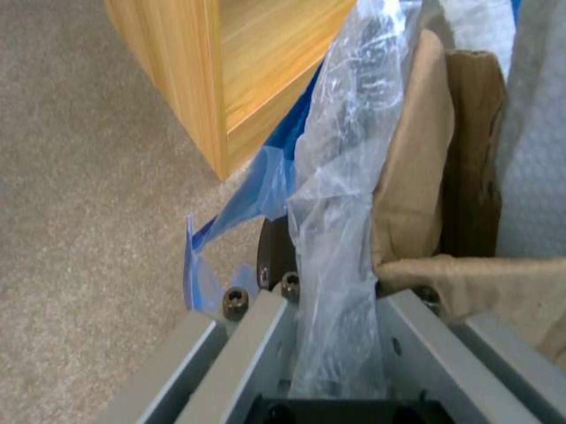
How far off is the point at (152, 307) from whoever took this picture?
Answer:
425 mm
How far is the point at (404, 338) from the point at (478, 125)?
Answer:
79 mm
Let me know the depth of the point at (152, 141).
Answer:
519 mm
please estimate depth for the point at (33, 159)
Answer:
480 mm
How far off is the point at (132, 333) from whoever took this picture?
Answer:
409 mm
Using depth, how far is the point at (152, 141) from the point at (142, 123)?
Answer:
38 mm
